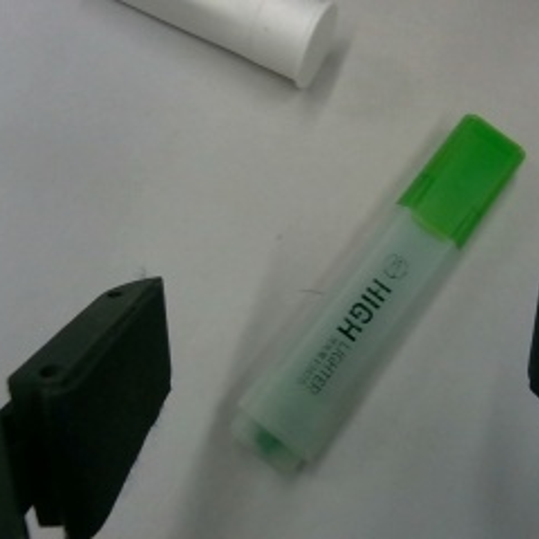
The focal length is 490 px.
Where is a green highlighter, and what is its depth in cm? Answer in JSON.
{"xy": [297, 405], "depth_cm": 13.1}
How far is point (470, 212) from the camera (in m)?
0.145
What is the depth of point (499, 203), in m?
0.162
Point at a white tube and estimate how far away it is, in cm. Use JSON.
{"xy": [277, 32], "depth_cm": 14.4}
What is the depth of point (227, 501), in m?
0.138
